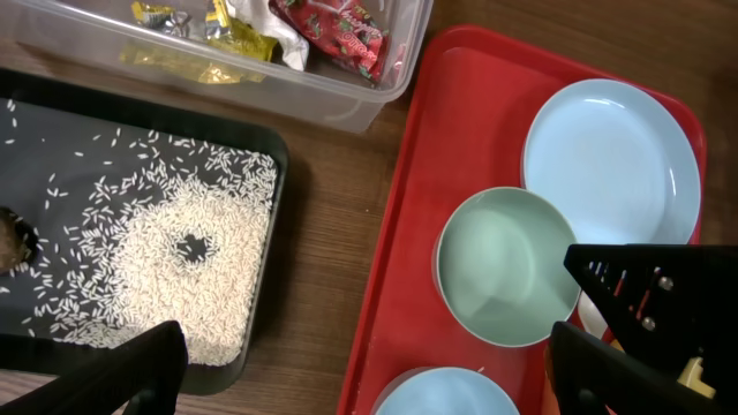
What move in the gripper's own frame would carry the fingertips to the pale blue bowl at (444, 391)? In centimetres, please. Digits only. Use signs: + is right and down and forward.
6.1, 19.0, 13.2
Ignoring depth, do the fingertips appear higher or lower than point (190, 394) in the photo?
higher
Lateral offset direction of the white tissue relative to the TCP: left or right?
left
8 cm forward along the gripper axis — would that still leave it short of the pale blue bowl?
yes
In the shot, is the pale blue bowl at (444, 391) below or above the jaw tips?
below
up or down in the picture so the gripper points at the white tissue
up
